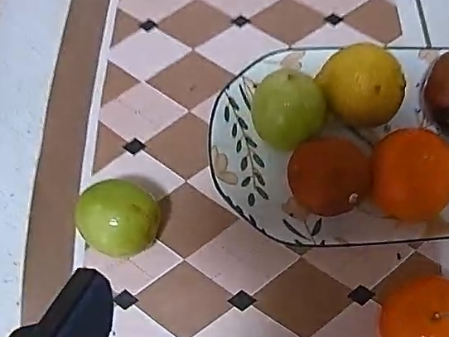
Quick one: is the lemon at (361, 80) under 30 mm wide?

No.

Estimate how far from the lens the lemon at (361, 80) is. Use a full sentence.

The depth of the lemon at (361, 80) is 345 mm.

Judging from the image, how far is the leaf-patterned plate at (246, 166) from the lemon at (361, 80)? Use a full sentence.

The vector from the leaf-patterned plate at (246, 166) to the lemon at (361, 80) has a length of 104 mm.

